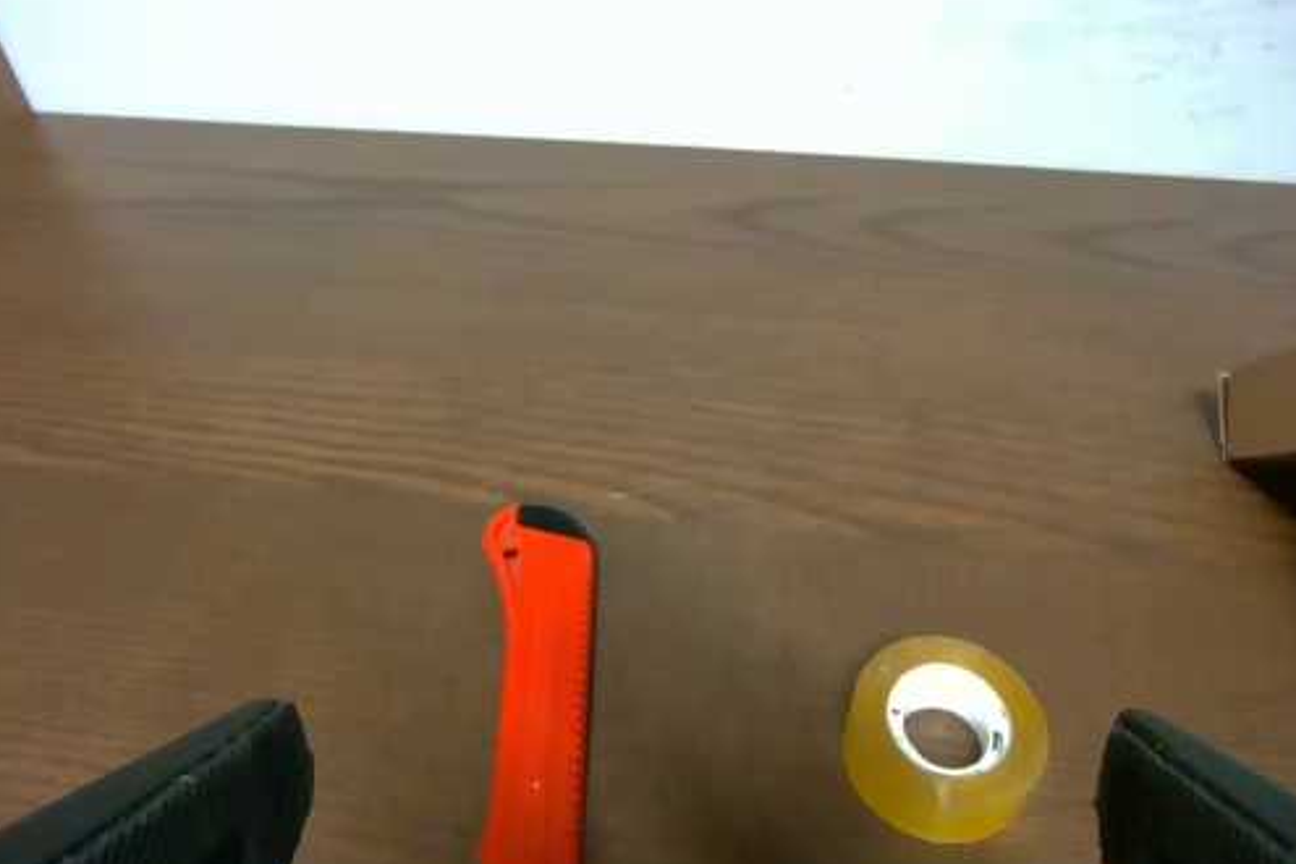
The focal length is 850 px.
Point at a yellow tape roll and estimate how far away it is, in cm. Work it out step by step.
Pixel: (949, 805)
Edges: (851, 708), (1040, 771)
Size in pixels = √((1040 − 851)² + (771 − 708)²) = 199 px
Physical size ≈ 5.2 cm
Distance from the camera = focal length × physical size ÷ size in pixels = 850 × 5.2 ÷ 199 = 22.2 cm
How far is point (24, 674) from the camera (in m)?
0.261
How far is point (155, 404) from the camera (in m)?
0.362
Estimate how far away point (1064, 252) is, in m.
0.473
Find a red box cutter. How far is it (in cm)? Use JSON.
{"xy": [543, 556], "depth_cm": 27.8}
